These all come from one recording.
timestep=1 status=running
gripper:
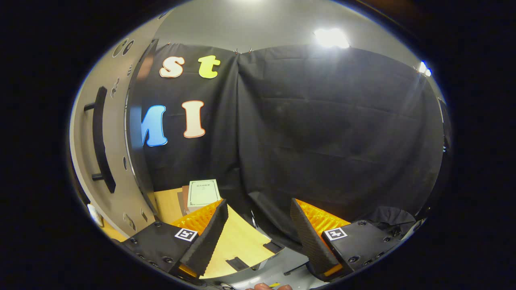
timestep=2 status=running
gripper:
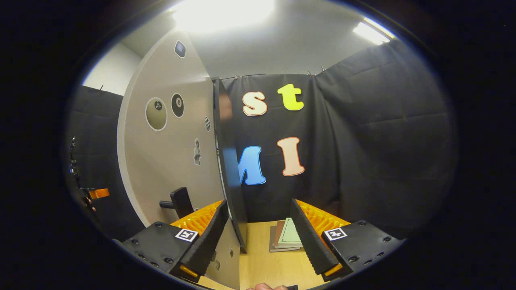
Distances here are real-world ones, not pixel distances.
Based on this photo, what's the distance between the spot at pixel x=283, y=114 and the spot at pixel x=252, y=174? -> 22.8 in
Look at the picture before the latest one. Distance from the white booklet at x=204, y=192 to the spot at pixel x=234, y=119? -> 28.0 in
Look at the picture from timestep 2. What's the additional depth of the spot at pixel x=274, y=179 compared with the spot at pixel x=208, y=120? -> 20.4 in
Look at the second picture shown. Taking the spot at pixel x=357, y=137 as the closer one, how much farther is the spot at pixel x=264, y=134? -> 10.8 in
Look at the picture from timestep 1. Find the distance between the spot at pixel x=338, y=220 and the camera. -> 3.1 in
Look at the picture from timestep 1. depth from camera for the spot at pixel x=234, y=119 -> 41.2 in
